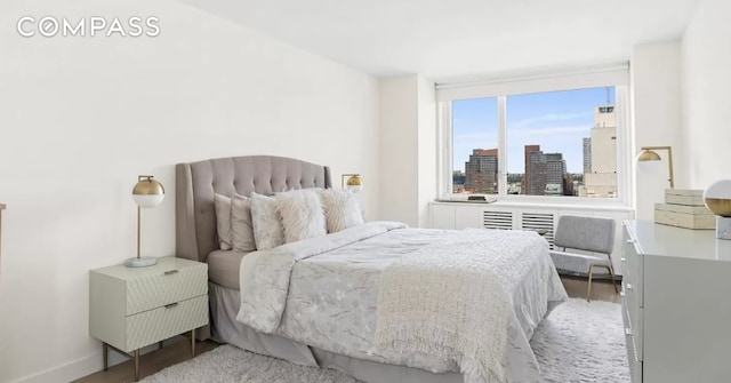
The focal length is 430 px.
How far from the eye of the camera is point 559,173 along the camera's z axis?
5.39 meters

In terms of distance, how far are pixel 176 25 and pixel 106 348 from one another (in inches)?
87.0

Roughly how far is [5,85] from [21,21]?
1.21 feet

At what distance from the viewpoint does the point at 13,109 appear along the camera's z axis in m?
2.27

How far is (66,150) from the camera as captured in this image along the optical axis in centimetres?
249

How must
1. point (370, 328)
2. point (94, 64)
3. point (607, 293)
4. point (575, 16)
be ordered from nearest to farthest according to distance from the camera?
point (370, 328), point (94, 64), point (575, 16), point (607, 293)

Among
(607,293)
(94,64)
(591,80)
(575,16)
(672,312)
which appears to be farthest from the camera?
(591,80)

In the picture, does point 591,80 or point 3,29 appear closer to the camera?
point 3,29

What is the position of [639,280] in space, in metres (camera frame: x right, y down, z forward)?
(1.10, 0.36, 1.73)

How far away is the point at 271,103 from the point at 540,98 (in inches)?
136

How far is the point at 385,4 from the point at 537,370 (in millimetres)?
2626

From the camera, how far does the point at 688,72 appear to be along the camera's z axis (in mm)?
3723

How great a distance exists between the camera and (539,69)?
5.08m

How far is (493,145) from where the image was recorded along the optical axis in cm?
573

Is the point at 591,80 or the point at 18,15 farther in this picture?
the point at 591,80

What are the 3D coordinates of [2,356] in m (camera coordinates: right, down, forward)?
(-1.87, 0.85, 2.22)

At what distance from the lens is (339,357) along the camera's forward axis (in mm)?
2482

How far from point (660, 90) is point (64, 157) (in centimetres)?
498

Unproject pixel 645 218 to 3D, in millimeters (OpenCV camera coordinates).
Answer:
(2771, 271, 4246)

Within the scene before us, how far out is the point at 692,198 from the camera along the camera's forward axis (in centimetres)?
221

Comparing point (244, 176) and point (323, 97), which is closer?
point (244, 176)

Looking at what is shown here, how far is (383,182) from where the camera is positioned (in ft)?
18.4

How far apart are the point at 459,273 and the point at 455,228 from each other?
3.46 m
